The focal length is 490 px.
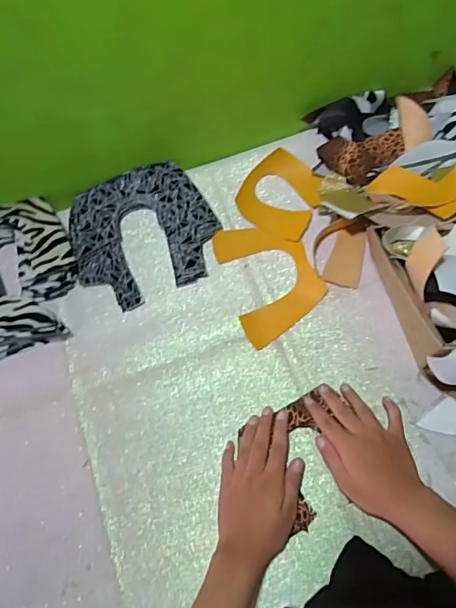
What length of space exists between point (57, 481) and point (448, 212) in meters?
0.55

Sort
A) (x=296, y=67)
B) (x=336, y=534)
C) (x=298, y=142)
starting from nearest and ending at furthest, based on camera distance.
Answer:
(x=336, y=534) → (x=296, y=67) → (x=298, y=142)

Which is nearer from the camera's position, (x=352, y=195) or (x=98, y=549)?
(x=98, y=549)

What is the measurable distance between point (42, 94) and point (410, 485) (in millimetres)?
602

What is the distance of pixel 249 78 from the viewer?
2.018 ft

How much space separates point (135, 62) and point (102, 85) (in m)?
0.05

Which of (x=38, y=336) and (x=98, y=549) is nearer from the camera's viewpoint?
(x=98, y=549)

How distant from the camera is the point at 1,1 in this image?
48.7 cm

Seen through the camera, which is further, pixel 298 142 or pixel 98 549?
pixel 298 142

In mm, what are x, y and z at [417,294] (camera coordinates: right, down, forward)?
(204, -11, 505)

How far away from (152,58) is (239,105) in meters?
0.13

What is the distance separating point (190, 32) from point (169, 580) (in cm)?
60.7

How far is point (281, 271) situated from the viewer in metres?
0.66

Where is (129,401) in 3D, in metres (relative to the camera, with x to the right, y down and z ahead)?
(-0.119, 0.118, 0.618)

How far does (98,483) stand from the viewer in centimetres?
58.9

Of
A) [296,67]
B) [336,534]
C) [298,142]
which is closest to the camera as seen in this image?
[336,534]

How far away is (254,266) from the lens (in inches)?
26.13

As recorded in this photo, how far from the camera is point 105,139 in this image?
0.67 m

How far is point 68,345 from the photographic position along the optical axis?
0.65 metres

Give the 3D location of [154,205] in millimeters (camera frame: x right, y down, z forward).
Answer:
(-101, -140, 693)

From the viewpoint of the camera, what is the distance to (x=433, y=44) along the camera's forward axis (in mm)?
650

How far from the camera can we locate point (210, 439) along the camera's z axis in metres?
0.59

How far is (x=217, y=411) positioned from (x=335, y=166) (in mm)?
372
